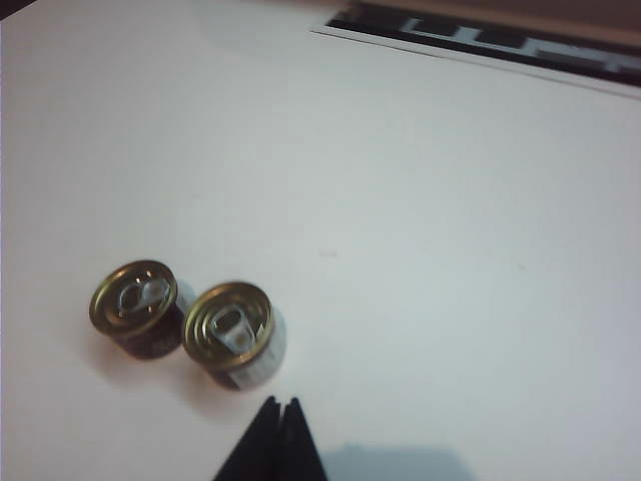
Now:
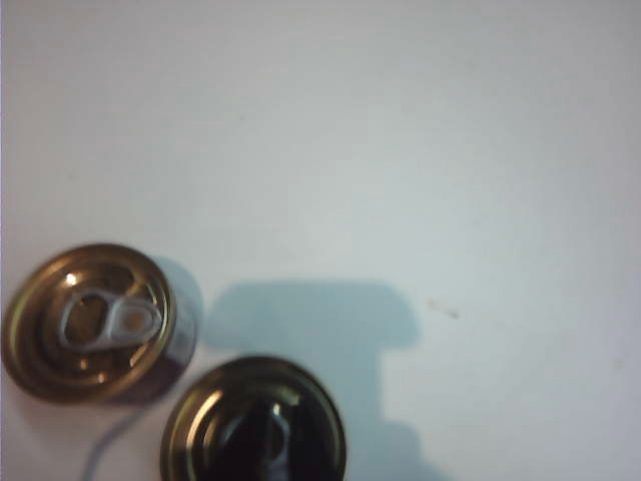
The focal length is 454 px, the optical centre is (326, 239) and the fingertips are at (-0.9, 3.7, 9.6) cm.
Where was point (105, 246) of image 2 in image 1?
[137, 263]
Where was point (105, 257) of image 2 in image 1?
[138, 268]
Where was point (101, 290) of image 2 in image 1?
[138, 283]
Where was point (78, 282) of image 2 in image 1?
[127, 281]
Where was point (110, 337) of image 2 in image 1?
[145, 300]
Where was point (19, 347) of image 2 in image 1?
[99, 314]
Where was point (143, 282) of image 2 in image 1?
[159, 275]
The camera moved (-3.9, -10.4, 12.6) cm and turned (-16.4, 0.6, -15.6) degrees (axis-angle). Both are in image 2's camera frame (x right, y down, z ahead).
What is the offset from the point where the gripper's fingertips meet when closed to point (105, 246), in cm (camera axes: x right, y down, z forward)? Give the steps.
Same point in image 1: (137, 263)
Lens distortion: small
Corrected for the turn = (137, 263) rotated by (16.4, -0.6, 15.6) degrees = (142, 77)
Disparity in y = 77 - 246 = -169 px
Pixels from centre = 77 - 239 = -162 px
Depth = (focal length × move down - pixels from centre × move ahead) / disparity = (454 × (-10.4) - (-162) × 12.6) / (-169) = (-4721.6 - (-2041.2)) / (-169) = -2680.4 / (-169) = 15.9 cm
Right of the camera = (x - centre x) × depth / focal length = (105 - 326) × 15.9 / 454 = -7.7 cm
Down from the camera = (y - centre y) × depth / focal length = (246 - 239) × 15.9 / 454 = 0.2 cm
Offset = (right, down, depth) - fingertips = (-7.7, 0.2, 15.9) - (-0.9, 3.7, 9.6) = (-6.8, -3.5, 6.3) cm
Is that point where the fingertips would close? no
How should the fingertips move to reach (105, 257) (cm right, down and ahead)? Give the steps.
Same point in image 1: (138, 268)
Lens distortion: small
Corrected for the turn = (138, 268) rotated by (16.4, -0.6, 15.6) degrees = (142, 82)
Disparity in y = 82 - 257 = -175 px
Pixels from centre = 82 - 239 = -157 px
Depth = (focal length × move down - pixels from centre × move ahead) / disparity = (454 × (-10.4) - (-157) × 12.6) / (-175) = (-4721.6 - (-1978.2)) / (-175) = -2743.4 / (-175) = 15.7 cm
Right of the camera = (x - centre x) × depth / focal length = (105 - 326) × 15.7 / 454 = -7.6 cm
Down from the camera = (y - centre y) × depth / focal length = (257 - 239) × 15.7 / 454 = 0.6 cm
Offset = (right, down, depth) - fingertips = (-7.6, 0.6, 15.7) - (-0.9, 3.7, 9.6) = (-6.7, -3.1, 6.1) cm
Is that point where the fingertips would close? no
